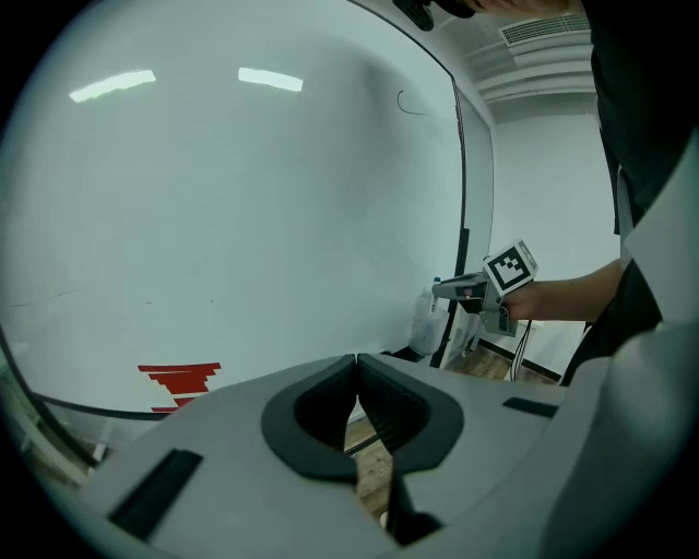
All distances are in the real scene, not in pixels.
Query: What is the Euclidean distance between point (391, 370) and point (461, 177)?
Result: 54 cm.
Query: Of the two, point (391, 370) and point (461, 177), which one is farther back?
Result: Point (461, 177).
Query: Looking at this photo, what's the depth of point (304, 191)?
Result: 19 cm.
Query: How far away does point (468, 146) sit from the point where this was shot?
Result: 83 cm.
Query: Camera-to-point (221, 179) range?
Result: 14 cm.
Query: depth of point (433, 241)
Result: 35 cm.
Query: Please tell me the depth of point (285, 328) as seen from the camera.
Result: 22 cm.
